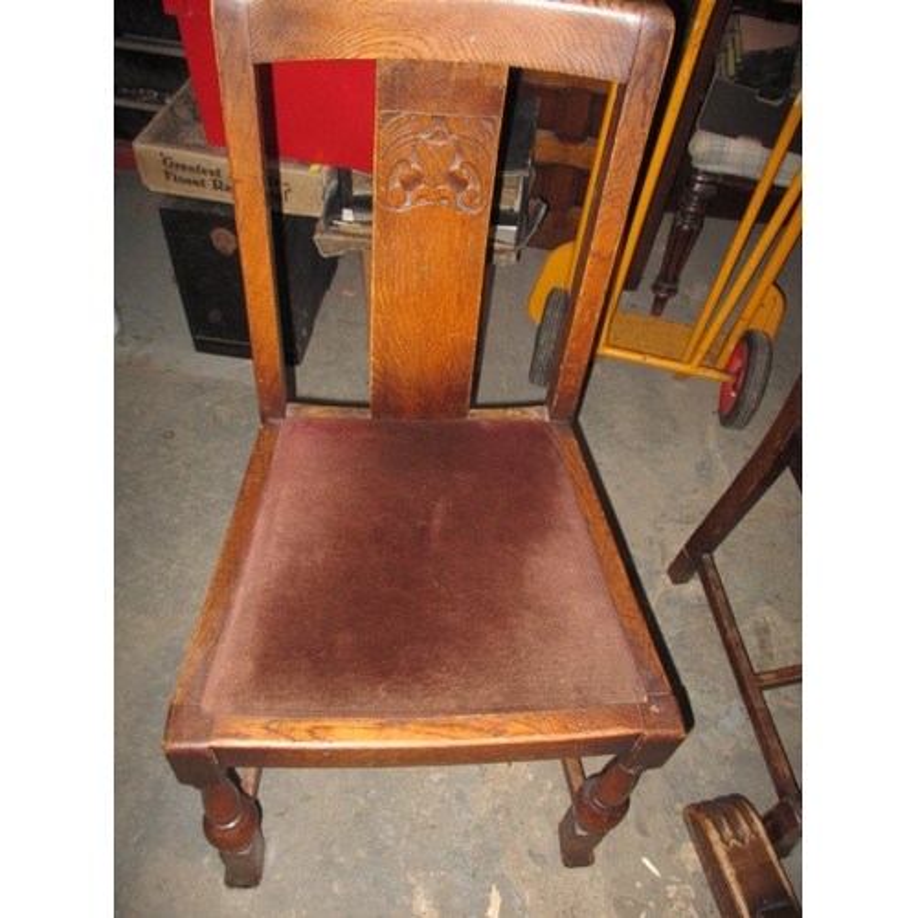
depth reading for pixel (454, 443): 1116 millimetres
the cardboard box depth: 1495 millimetres
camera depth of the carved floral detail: 970 millimetres
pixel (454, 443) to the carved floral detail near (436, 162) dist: 322 millimetres
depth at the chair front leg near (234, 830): 1031 millimetres
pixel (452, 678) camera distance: 931 millimetres
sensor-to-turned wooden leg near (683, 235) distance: 1769 millimetres
